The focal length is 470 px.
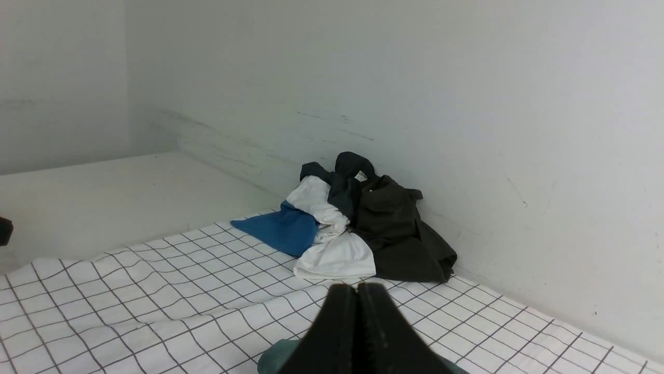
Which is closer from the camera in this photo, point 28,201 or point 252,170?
point 28,201

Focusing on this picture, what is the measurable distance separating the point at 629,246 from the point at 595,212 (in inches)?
2.76

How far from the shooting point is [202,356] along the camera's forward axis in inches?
25.64

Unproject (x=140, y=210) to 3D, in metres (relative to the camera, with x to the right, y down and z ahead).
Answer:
(-0.480, 0.036, 1.125)

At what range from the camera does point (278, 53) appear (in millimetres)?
1187

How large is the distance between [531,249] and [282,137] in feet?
2.246

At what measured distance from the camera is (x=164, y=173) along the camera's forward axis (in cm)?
140.0

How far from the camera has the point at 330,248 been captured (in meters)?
0.923

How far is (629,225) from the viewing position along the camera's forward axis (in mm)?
730

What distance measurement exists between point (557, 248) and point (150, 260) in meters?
0.734

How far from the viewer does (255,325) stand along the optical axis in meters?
0.726

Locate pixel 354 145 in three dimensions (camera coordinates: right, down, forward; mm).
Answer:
(29, -116, 1079)

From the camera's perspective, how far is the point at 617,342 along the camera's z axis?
0.774 meters

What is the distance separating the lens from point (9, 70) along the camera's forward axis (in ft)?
4.650

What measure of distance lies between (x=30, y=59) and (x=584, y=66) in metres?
1.532

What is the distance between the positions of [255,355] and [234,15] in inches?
37.60

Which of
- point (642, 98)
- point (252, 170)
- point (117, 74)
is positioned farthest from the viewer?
point (117, 74)

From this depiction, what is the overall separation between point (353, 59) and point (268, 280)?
1.665ft

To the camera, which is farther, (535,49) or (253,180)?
(253,180)

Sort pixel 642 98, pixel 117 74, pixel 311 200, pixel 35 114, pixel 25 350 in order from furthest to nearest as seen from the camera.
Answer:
pixel 117 74 → pixel 35 114 → pixel 311 200 → pixel 642 98 → pixel 25 350

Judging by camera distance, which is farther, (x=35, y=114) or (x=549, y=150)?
(x=35, y=114)

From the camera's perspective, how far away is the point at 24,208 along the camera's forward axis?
3.529ft

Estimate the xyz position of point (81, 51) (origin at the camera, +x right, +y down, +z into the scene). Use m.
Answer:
(-0.857, -0.474, 1.558)
